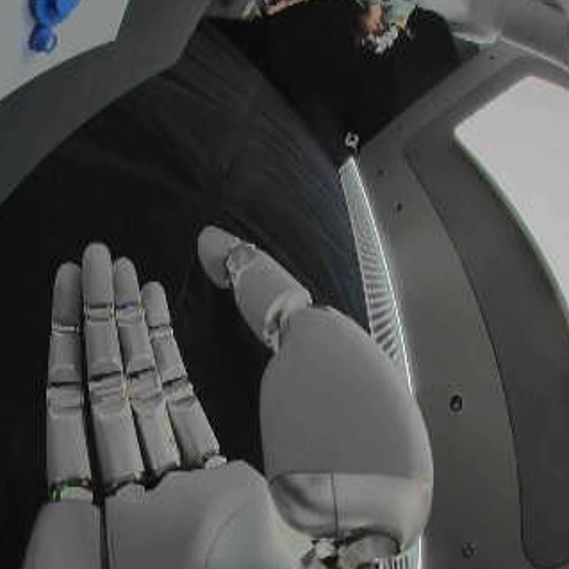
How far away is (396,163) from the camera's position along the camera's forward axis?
2.579 m

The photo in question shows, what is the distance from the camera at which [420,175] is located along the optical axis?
2.264 metres

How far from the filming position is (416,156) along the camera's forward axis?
7.836ft

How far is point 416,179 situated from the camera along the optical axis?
2283 mm
